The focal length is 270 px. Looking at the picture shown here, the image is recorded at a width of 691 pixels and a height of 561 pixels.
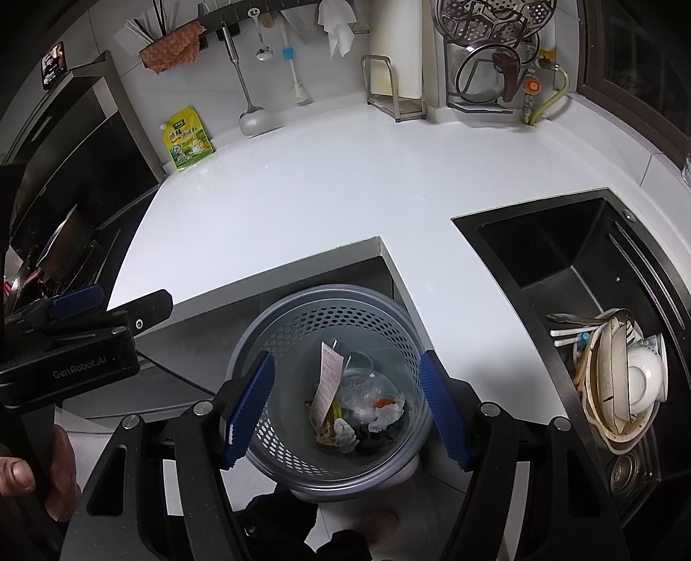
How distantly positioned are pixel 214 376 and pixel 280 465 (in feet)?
1.23

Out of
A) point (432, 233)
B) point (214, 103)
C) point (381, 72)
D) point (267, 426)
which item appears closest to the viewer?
point (432, 233)

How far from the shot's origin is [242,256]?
328 mm

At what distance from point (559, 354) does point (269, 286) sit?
13.36 inches

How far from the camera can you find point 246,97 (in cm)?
50.0

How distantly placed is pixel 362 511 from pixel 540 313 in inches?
33.69

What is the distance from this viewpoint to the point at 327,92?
1.974ft

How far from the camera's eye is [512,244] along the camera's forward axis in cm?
33.5

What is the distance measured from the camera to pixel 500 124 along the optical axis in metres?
0.48

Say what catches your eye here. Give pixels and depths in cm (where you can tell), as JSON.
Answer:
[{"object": "black sink", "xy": [575, 268]}, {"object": "receipt", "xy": [328, 382], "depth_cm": 44.4}]

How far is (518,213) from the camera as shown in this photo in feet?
0.97

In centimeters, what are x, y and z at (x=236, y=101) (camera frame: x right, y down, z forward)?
(-30.7, -54.0, 54.8)

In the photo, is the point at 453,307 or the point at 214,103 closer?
the point at 453,307

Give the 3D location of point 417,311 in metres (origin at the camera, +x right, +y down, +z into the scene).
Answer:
(0.067, 0.016, 0.245)

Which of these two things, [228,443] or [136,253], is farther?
[136,253]

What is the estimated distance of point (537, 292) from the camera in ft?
1.42

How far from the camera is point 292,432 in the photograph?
15.56 inches

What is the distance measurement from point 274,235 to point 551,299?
1.716 ft
